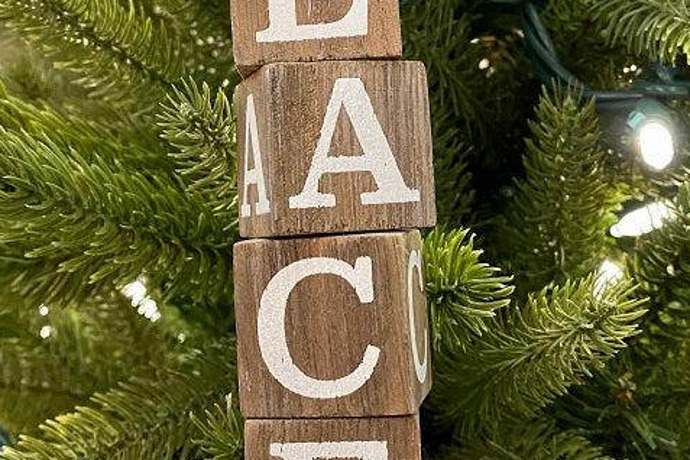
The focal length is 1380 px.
Pick the nearer of the wooden cube block seen at column 334, row 148 and the point at column 673, row 431.
The wooden cube block seen at column 334, row 148.
Please compute the straight-line distance between the point at column 278, row 287 and the wooden cube block seen at column 334, row 148.
Around 1.2 inches.
Report the depth value at the point at column 359, row 433.
Around 11.3 inches.
What is the depth value of the point at column 278, row 287?
Around 11.3 inches.
Quick one: depth of the point at column 546, row 188?
Around 13.5 inches.
Checking: how far is the point at column 673, row 431 from the point at column 359, row 433?
Around 4.1 inches.
